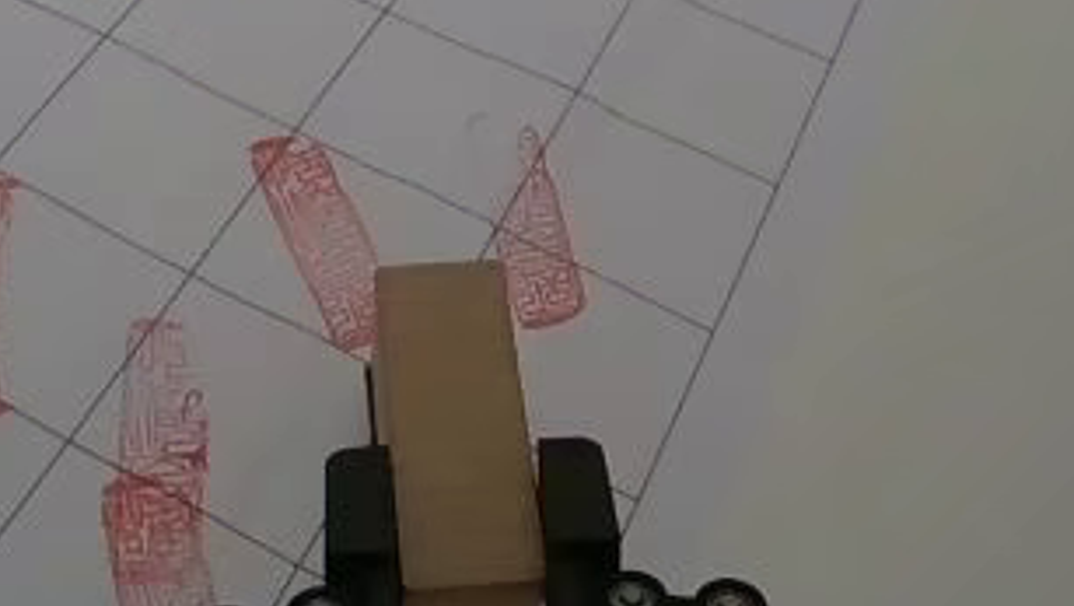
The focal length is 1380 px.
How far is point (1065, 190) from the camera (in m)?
0.234
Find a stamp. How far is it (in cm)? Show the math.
Pixel: (456, 411)
Edges: (388, 470), (534, 453)
Apparent size = √((534 − 388)² + (470 − 453)²) = 147 px
Actual size ≈ 1.7 cm
Depth = focal length × actual size / apparent size = 1380 × 1.7 / 147 = 16.0 cm
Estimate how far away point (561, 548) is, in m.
0.155
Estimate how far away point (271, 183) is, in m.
0.230
